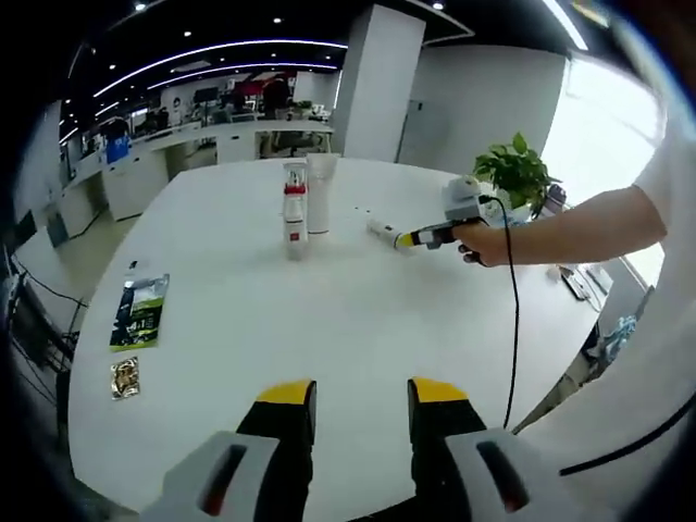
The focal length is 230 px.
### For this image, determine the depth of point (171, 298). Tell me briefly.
Somewhere near 291 mm.

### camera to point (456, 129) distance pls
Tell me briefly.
Looks like 2314 mm.

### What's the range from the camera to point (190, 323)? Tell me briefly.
Depth: 271 mm.

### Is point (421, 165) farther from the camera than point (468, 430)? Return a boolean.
True

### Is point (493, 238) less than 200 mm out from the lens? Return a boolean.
False

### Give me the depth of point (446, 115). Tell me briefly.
2368 mm or so.

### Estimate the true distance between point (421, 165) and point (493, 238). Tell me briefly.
It comes to 3240 mm.

